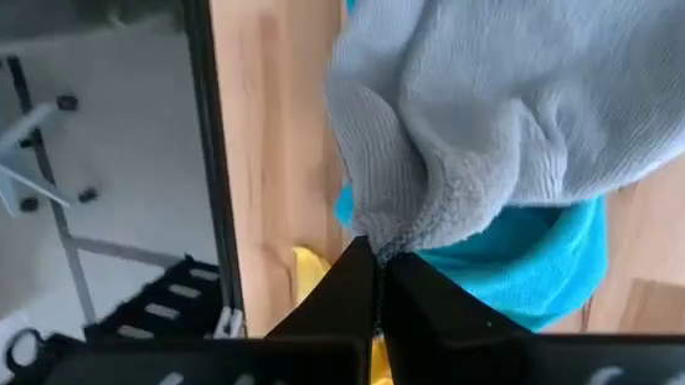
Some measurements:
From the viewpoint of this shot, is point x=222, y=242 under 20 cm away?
no

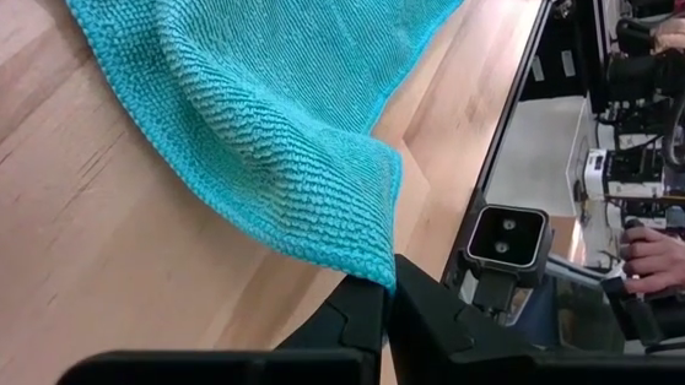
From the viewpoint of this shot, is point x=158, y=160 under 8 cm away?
no

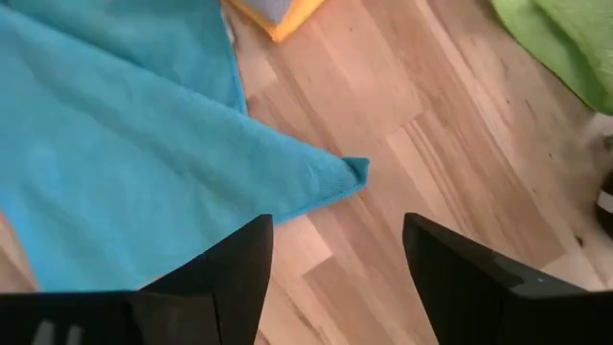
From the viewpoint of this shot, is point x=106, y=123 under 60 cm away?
yes

